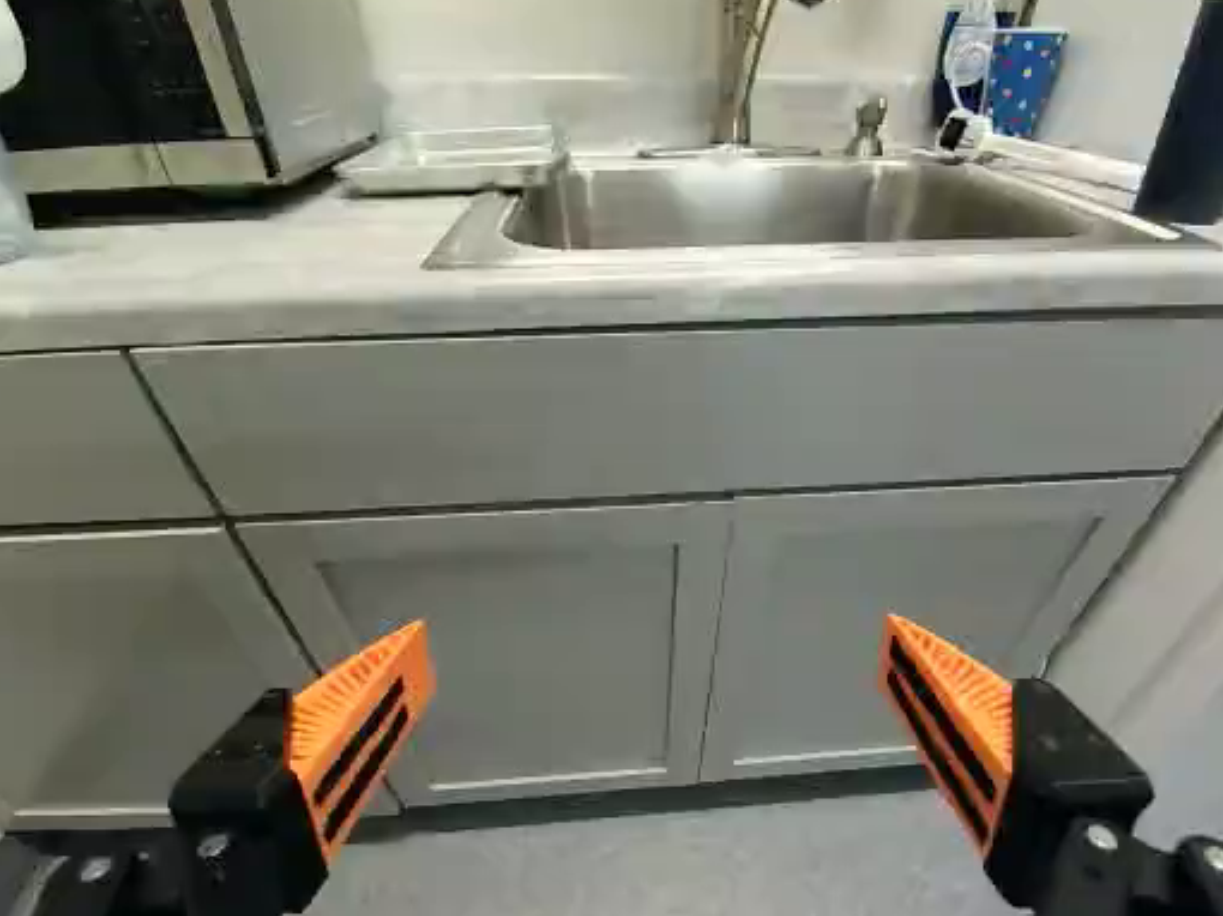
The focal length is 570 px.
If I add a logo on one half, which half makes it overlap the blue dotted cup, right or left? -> Right
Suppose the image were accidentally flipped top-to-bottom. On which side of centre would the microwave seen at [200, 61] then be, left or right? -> Left
